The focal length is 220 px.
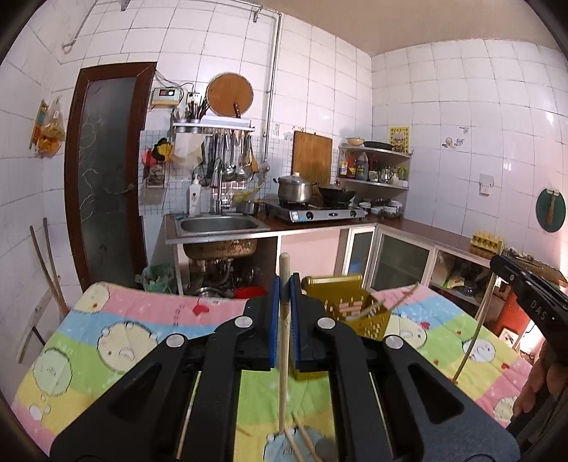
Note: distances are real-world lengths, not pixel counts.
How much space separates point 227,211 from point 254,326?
1.58m

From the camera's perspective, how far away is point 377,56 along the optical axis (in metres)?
1.95

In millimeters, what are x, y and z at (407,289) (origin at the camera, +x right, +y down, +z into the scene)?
(397, 204, 605)

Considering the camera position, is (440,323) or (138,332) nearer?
(138,332)

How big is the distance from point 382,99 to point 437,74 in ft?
2.53

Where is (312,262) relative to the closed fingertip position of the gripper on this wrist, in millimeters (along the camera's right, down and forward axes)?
(203, 223, 1396)

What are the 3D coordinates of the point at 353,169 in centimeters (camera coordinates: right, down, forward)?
(69.0, -56.9, 207.6)

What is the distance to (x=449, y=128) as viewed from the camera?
1.46 meters

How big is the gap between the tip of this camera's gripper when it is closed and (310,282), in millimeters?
232

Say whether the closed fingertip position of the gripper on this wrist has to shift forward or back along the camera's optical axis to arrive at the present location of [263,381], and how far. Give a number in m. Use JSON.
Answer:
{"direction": "forward", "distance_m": 0.168}

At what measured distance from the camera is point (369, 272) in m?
1.78

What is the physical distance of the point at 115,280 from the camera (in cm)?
130.8

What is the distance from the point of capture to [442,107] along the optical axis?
146.9 centimetres

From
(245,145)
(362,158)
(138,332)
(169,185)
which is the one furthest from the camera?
(362,158)

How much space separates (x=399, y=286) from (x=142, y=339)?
1.74 m

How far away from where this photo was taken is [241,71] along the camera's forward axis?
4.602 feet

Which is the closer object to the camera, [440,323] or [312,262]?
[440,323]

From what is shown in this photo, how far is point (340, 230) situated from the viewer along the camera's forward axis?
159.0 centimetres

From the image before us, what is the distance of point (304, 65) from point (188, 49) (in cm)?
106.7

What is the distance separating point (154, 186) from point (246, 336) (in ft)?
4.55

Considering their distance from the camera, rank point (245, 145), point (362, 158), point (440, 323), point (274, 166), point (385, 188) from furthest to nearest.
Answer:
point (385, 188), point (362, 158), point (274, 166), point (245, 145), point (440, 323)

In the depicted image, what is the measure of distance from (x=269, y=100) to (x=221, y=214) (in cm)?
98.7

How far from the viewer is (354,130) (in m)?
2.14

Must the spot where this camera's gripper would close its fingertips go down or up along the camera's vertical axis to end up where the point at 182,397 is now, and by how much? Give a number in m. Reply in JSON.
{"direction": "down", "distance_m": 0.017}

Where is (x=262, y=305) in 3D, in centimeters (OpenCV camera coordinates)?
(-0.9, 3.5, 9.1)

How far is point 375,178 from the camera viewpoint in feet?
6.51

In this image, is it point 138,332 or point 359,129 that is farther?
point 359,129
